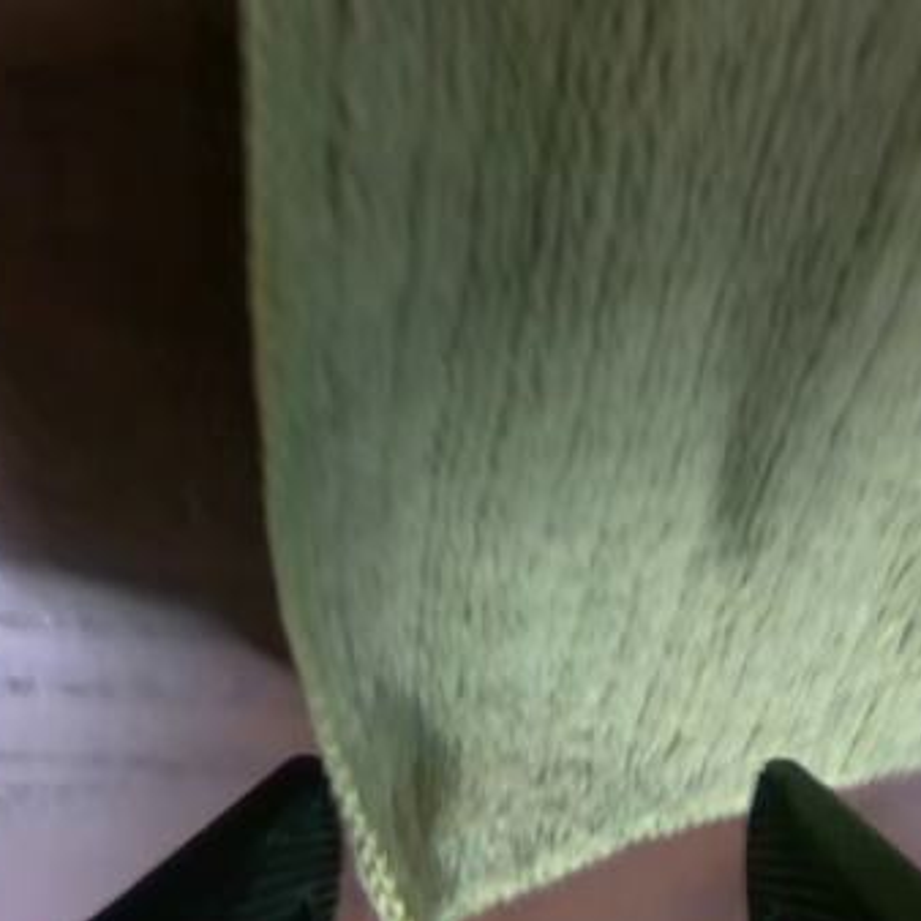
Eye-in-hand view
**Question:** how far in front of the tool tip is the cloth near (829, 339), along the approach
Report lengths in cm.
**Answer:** about 2.8 cm

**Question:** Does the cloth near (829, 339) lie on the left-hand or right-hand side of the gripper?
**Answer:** right

